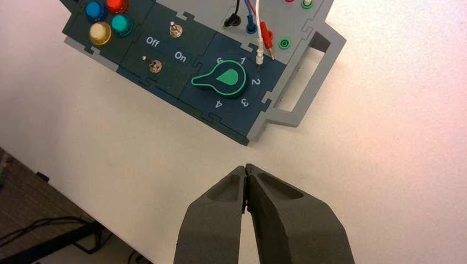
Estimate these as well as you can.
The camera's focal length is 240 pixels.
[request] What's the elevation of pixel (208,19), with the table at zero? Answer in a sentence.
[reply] It's 88 millimetres up.
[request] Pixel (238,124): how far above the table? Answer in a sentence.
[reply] Its height is 88 millimetres.
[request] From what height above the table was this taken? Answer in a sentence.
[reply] The camera is at 368 millimetres.
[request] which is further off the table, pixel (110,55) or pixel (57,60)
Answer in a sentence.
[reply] It's pixel (110,55).
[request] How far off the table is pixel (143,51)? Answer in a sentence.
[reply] It's 88 millimetres up.
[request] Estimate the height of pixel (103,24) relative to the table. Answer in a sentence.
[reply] It's 92 millimetres up.
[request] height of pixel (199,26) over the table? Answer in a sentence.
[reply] Its height is 88 millimetres.
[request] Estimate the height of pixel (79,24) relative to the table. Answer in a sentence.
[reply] Its height is 89 millimetres.
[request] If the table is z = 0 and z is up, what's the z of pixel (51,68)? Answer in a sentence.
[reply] It's 0 millimetres up.
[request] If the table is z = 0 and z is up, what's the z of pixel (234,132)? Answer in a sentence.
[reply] It's 88 millimetres up.
